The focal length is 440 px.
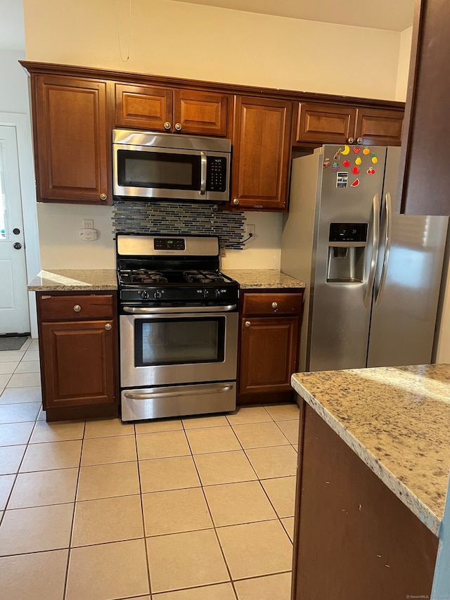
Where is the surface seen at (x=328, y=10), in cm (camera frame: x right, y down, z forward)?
(73, -203, 307)

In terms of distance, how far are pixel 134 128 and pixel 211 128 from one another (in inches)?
20.0

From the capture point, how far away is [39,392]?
3.27 meters

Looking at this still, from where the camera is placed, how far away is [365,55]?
11.1 feet

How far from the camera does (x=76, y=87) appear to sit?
269 centimetres

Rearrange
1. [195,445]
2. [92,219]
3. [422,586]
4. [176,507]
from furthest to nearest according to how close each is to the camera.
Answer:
[92,219] → [195,445] → [176,507] → [422,586]

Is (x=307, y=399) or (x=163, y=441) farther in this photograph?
(x=163, y=441)

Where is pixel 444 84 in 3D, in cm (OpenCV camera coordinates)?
(35, -35, 71)

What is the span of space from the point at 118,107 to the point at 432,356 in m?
2.73

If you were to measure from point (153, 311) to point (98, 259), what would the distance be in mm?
788

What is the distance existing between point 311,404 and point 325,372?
8.0 inches

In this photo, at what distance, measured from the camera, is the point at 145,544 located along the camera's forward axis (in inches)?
72.1

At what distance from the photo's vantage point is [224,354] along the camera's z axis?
2928 mm

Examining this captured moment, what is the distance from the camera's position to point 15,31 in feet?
11.8

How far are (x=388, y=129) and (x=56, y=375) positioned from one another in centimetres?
285

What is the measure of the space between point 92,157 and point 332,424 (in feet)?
7.87

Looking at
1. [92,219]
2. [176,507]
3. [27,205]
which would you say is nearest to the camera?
[176,507]

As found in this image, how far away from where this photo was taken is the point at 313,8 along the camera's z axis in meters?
3.04

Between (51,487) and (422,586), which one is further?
(51,487)

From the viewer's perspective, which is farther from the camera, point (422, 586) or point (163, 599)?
point (163, 599)

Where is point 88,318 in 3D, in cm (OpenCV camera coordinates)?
(-83, 12, 268)

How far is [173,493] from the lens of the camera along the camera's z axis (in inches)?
85.2

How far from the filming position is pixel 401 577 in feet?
2.64
